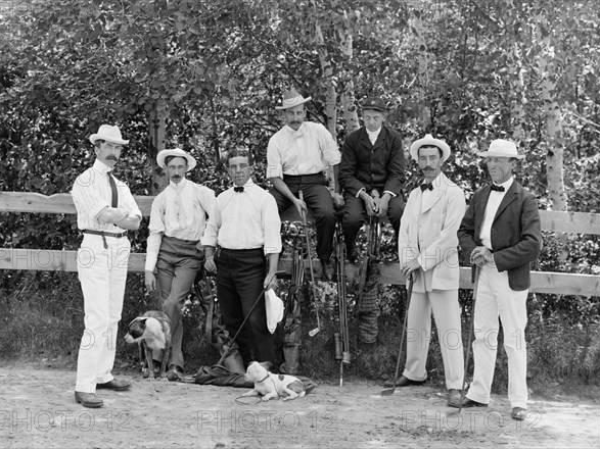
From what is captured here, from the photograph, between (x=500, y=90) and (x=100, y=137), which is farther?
(x=500, y=90)

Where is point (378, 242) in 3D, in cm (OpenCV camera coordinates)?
(72, 16, 936)

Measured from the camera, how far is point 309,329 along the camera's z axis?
946cm

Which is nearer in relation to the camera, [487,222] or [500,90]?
[487,222]

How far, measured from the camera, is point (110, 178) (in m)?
8.28

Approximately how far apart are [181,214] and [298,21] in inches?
80.1

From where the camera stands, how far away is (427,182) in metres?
8.75

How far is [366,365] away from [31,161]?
160 inches

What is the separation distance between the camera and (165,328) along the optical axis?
28.4 ft

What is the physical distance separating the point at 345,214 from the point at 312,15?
180 centimetres

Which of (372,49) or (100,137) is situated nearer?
(100,137)

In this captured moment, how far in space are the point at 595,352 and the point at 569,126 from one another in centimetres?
276

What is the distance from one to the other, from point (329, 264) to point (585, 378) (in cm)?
255

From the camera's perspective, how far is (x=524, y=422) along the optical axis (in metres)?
8.07

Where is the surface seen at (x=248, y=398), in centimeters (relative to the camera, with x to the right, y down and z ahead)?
(-41, 141, 827)

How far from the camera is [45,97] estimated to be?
10.3 metres

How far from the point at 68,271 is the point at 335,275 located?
2.65 meters

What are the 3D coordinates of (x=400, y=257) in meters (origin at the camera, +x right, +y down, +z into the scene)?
(0.86, 0.29, 8.78)

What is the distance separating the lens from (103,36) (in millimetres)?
9636

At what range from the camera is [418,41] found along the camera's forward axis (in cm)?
1000

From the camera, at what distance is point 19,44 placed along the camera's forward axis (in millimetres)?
10134
